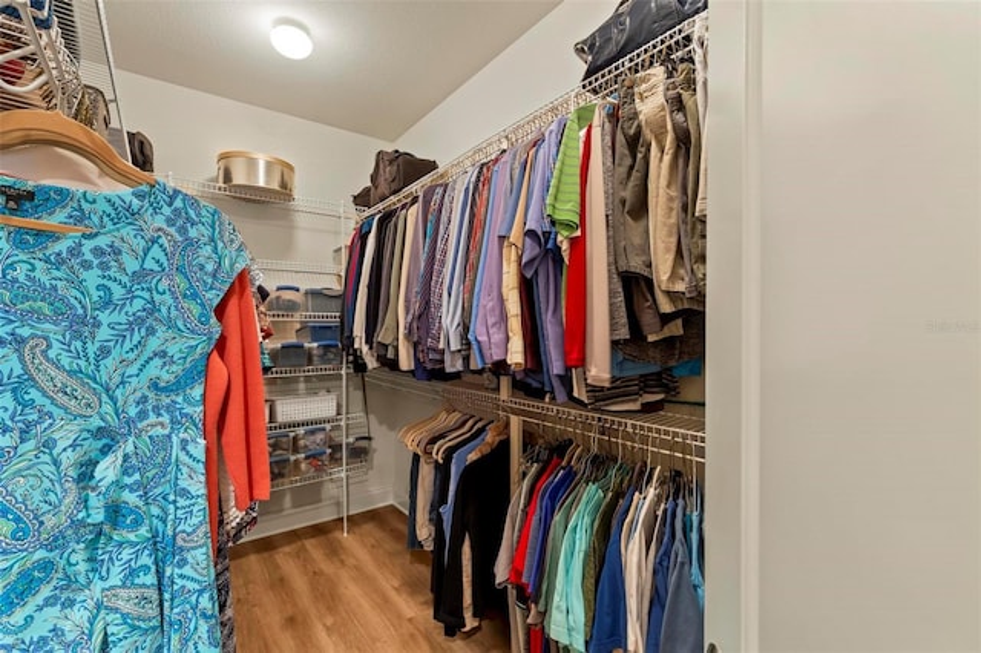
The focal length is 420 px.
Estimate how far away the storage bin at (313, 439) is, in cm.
254.5
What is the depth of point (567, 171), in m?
1.09
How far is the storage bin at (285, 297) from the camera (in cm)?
253.1
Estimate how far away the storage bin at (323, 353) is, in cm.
267.4
